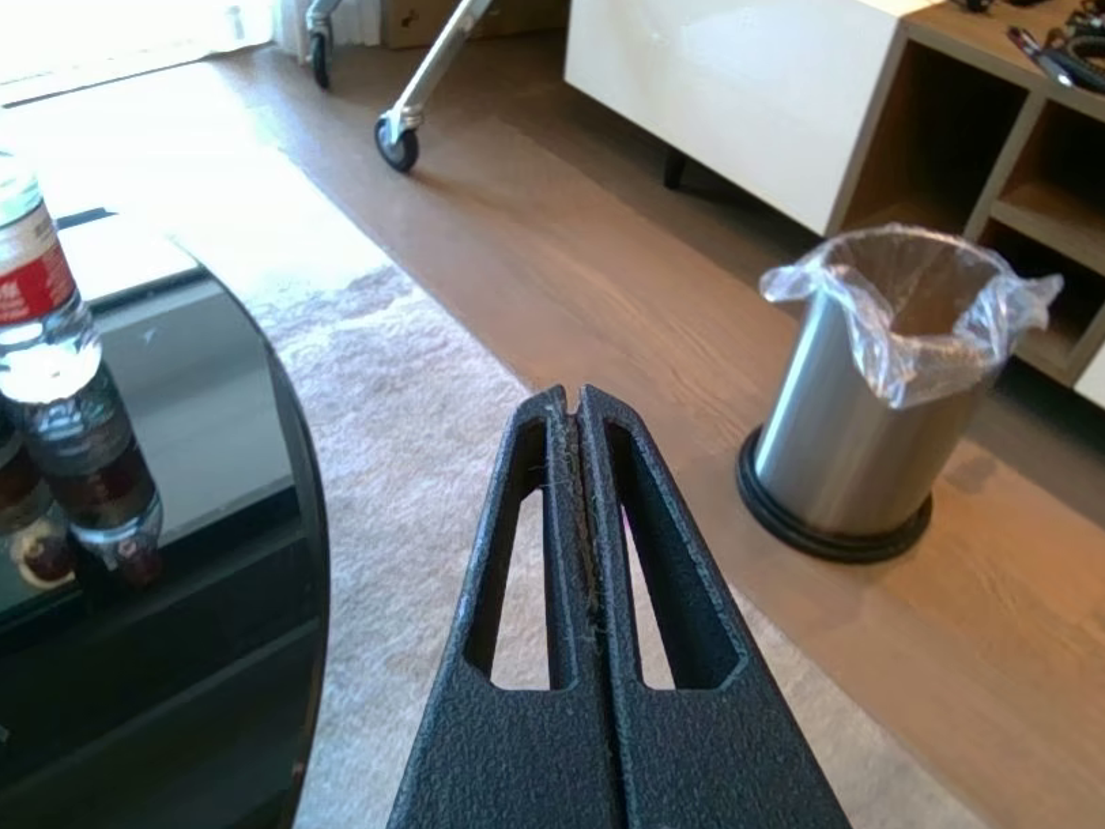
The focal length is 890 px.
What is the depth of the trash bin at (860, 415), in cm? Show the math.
Physical size ≈ 37.0 cm
Opposite edges: (808, 553), (931, 231)
Apparent size = √((931 − 808)² + (553 − 231)²) = 345 px
Distance from the camera = focal length × physical size / apparent size = 890 × 37.0 / 345 = 95.4 cm
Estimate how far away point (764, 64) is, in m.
1.240
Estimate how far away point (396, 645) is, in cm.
92.9
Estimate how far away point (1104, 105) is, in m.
0.895
